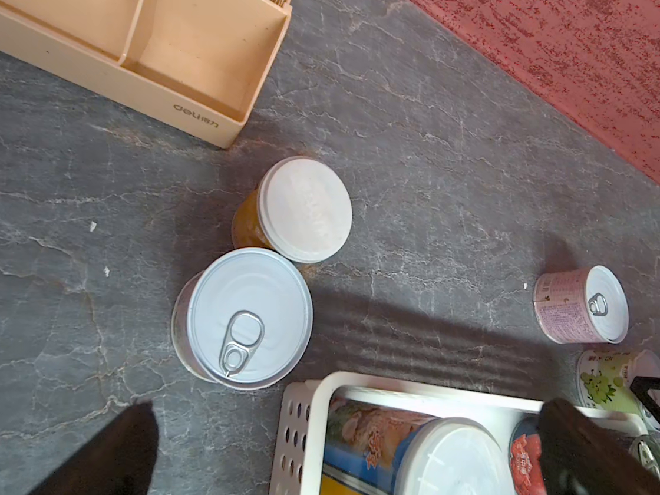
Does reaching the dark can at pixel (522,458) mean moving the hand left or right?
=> right
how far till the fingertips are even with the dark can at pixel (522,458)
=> 159 millimetres
